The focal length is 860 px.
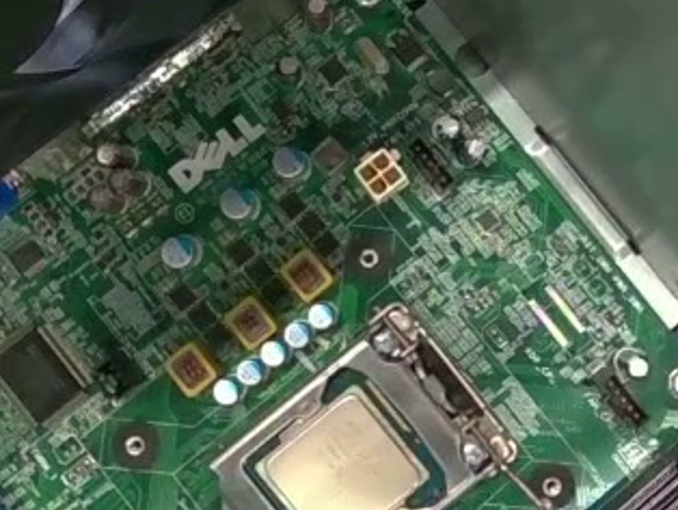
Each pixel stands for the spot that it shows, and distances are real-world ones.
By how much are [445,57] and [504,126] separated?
2.4 centimetres

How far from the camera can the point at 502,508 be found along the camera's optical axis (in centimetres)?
21.9

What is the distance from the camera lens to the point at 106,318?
0.228 meters

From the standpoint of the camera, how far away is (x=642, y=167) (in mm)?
179

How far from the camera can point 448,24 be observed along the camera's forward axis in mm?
233

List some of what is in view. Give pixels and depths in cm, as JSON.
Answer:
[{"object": "cpu", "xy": [346, 465], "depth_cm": 21.7}]

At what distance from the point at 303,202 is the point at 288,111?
24 millimetres

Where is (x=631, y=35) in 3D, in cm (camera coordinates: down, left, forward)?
(-3.7, -4.9, 13.6)

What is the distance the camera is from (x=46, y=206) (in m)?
0.230

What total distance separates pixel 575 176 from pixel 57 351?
0.466ft

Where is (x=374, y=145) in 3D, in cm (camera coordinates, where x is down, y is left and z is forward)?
(-2.9, -1.0, 22.5)

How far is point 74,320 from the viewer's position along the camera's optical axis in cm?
22.9

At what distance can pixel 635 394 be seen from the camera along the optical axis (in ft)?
0.713

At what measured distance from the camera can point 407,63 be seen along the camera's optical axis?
22.4 centimetres

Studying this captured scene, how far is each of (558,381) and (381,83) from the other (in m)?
0.091
